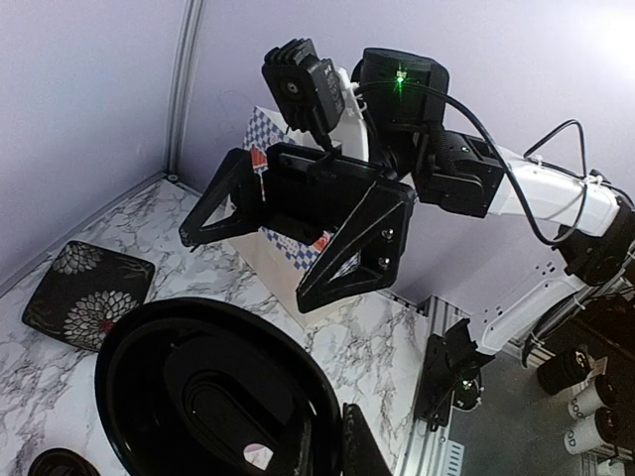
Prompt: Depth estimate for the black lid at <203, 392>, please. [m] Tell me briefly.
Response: The black lid at <203, 392> sits about 0.102m away.

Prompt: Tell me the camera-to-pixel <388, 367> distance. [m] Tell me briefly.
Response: Looks like 0.571m.

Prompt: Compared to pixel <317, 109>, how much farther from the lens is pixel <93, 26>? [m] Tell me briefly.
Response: Around 0.198m, I think.

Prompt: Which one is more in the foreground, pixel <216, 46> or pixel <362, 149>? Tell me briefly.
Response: Pixel <362, 149> sits closer.

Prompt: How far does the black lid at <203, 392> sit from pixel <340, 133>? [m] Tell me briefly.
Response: Roughly 0.169m.

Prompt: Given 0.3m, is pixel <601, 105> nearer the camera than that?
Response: nope

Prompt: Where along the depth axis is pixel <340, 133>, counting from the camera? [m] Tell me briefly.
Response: Its depth is about 0.207m.

